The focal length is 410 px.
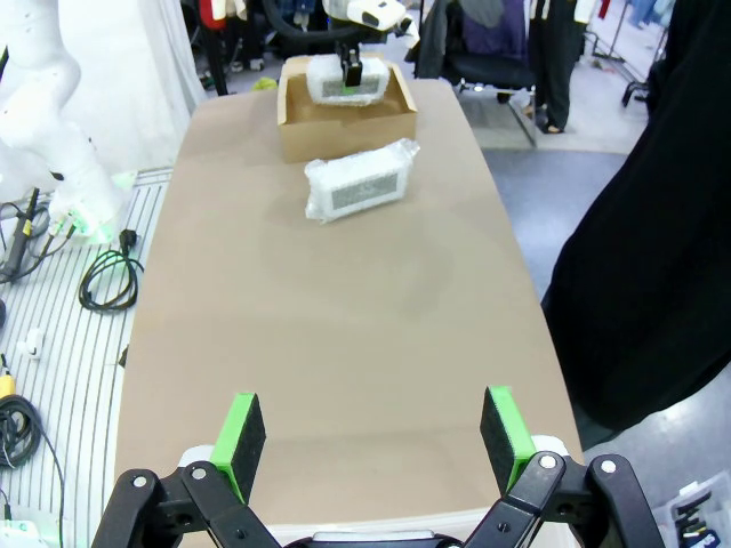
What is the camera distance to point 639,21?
2127 millimetres

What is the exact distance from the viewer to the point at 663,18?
1.860 meters

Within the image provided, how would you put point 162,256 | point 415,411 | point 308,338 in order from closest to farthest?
1. point 415,411
2. point 308,338
3. point 162,256

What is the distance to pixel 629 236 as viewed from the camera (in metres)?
0.484

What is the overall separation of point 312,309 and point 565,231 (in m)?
1.673

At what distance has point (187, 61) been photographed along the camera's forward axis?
1882 millimetres

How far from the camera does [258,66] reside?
2.647m

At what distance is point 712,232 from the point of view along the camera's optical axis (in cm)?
34.3

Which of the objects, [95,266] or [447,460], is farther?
[95,266]

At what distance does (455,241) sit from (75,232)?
2.709 feet

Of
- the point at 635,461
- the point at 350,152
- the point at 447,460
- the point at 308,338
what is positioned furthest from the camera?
the point at 635,461

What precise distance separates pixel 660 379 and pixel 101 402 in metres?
0.895

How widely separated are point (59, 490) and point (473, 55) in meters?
2.489

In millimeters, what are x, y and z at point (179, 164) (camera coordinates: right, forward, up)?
(-367, 747, 232)

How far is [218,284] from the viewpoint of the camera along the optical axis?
592 millimetres

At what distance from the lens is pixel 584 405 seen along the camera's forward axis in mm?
621

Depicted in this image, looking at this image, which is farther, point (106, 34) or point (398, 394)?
point (106, 34)

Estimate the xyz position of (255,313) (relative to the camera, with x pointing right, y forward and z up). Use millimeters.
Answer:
(-153, 566, -43)

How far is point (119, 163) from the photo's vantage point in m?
1.868

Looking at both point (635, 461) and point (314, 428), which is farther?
point (635, 461)

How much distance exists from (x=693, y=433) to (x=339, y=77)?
181.8cm

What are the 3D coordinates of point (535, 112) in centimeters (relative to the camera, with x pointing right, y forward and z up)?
(104.2, 227.0, 104.3)

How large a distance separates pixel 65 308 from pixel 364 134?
27.99 inches
